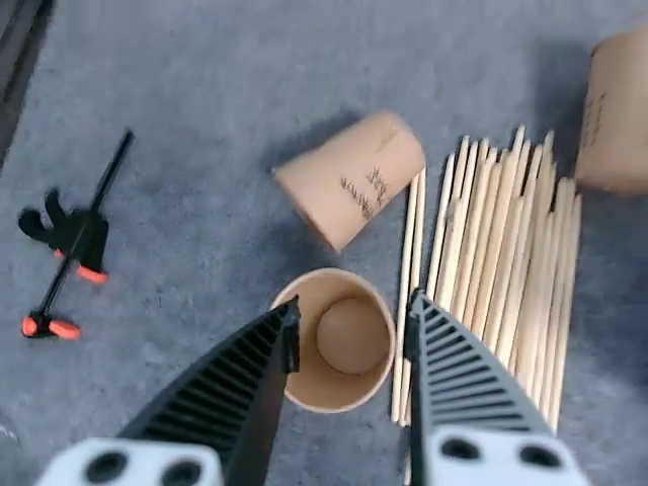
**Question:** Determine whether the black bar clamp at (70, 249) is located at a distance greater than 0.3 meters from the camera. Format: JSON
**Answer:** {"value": true}

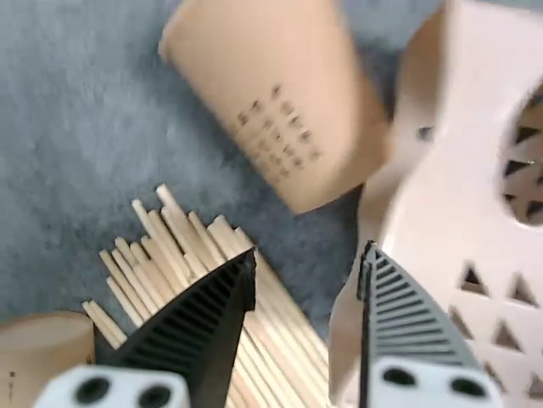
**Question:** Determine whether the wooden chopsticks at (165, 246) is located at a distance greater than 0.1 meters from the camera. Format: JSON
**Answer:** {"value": true}

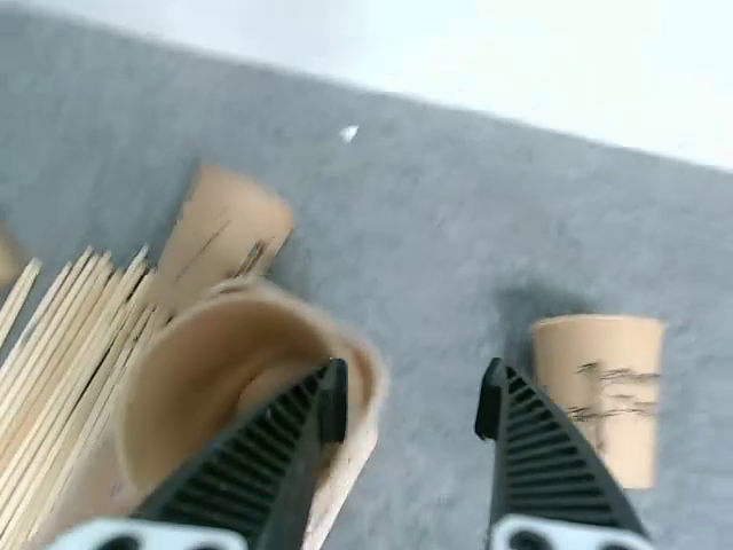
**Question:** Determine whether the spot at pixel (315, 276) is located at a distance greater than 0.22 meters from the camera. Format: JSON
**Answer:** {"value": true}

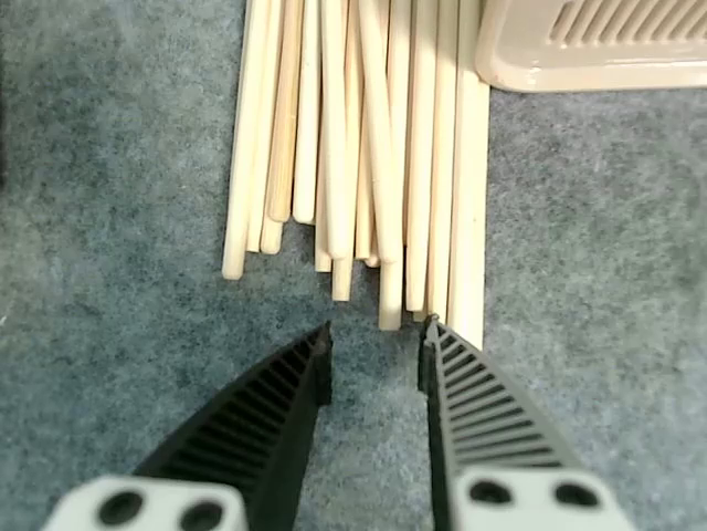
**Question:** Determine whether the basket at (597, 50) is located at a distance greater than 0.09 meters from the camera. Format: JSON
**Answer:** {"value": true}

